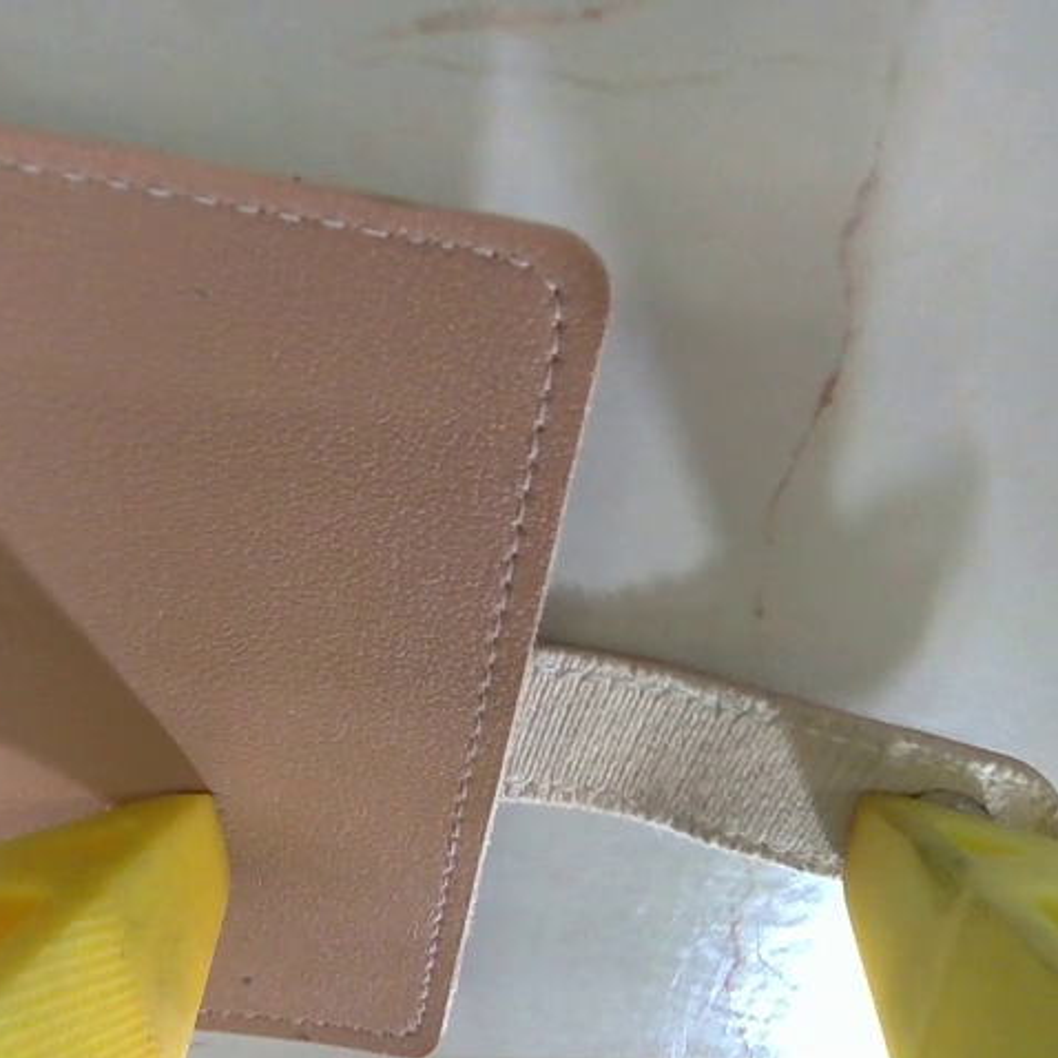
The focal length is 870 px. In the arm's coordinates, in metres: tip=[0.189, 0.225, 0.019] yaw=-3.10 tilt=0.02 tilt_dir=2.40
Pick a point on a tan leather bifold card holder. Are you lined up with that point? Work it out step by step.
Tan leather bifold card holder: pixel (224, 441)
Going straight down, the gripper lands at: (538, 809)
Offset right in the image ≈ -0.026 m
Offset up in the image ≈ 0.047 m
Image right, in the arm's axes = (cos(yaw), sin(yaw)) = (cos(-3.10), sin(-3.10)) = (-0.999, -0.042)
Image up, in the arm's axes = (-sin(yaw), cos(yaw)) = (0.042, -0.999)
Move = offset right * image right + offset up * image up = -0.026 * (-0.999, -0.042) + 0.047 * (0.042, -0.999) = (0.028, -0.046) m
New position = tip + move = (0.189, 0.225) + (0.028, -0.046) = (0.217, 0.179) m
Distance to move = sqrt(0.028^2 + (-0.046)^2) = 0.054 m
Lined up (within 0.02 m)? 0.054 >= 0.02, so no
